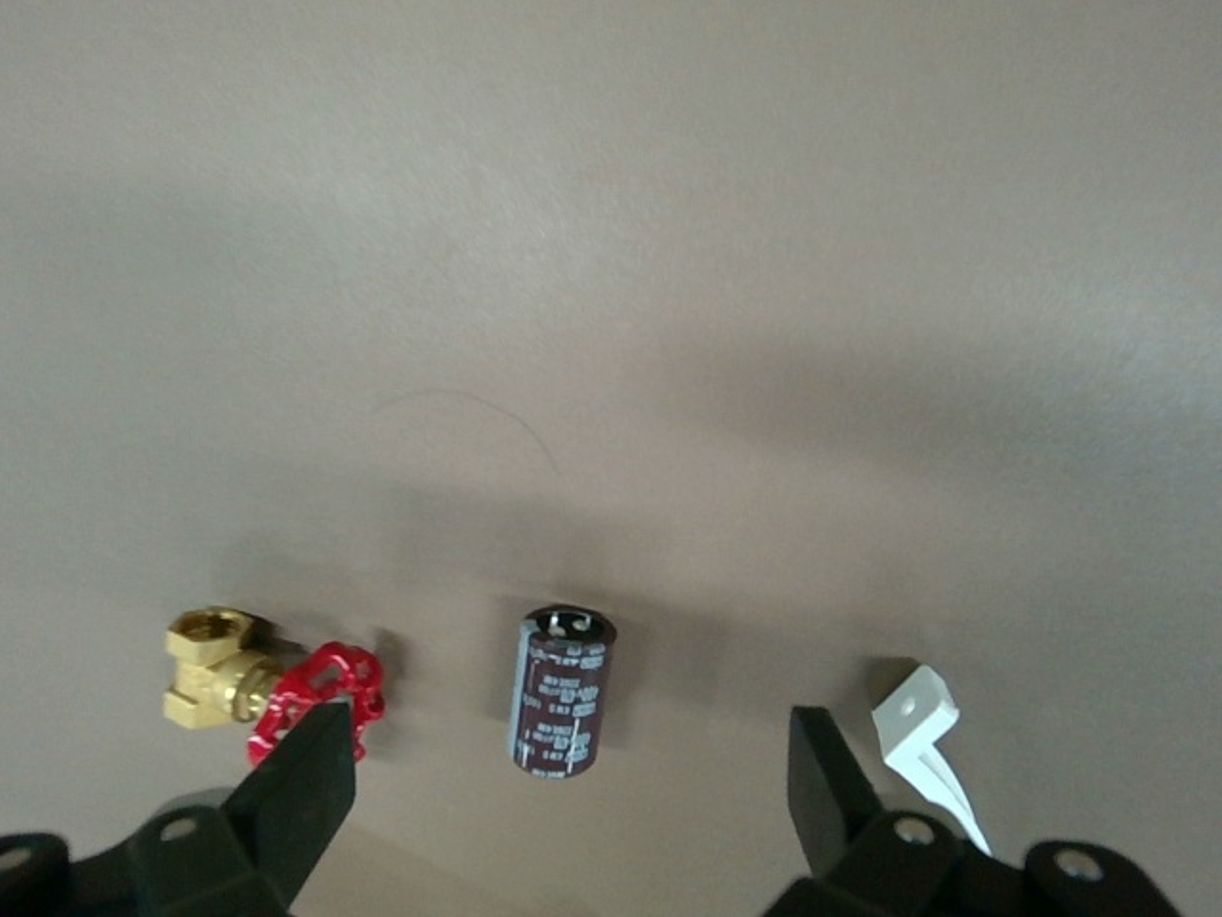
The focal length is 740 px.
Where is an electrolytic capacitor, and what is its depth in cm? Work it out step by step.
Location: (558, 694)
Edges: (549, 779), (571, 606)
Size in pixels = √((571 − 549)² + (779 − 606)²) = 174 px
Actual size ≈ 5.3 cm
Depth = focal length × actual size / size in pixels = 740 × 5.3 / 174 = 22.5 cm
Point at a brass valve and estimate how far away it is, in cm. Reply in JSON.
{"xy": [216, 669], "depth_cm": 24.5}
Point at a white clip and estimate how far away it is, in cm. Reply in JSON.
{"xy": [917, 713], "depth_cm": 21.6}
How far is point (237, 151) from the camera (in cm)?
23.1
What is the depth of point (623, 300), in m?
0.224
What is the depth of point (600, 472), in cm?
23.6
